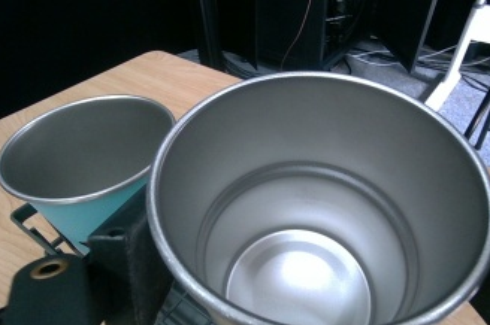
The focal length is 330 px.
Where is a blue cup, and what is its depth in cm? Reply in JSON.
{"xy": [81, 169], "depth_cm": 20.0}
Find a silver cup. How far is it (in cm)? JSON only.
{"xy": [324, 216], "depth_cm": 12.3}
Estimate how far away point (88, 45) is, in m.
1.185
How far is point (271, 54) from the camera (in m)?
1.560
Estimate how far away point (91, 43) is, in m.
1.193
